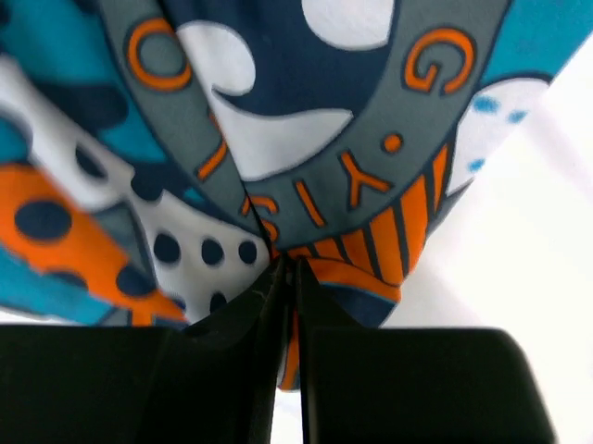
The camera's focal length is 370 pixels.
Q: At what distance from the camera does the surface at (467, 122) appear, in millimeters? No need to be exact.
A: 114 mm
Q: nearer the camera? the surface at (527, 154) or the surface at (386, 51)
A: the surface at (386, 51)
Q: How far does the surface at (338, 91) lie from the point of view of this shot, in millimeters? No need to be exact.
A: 112 mm
Q: please estimate depth for the surface at (289, 37)
[millimeters] No need to be exact.
A: 106 mm
Q: Looking at this photo, what's the depth of the surface at (313, 268), in millimeters? No need to be exact.
A: 135 mm
Q: What's the distance from my viewpoint to the surface at (283, 106), in millimeters? No need to be exact.
A: 116 mm
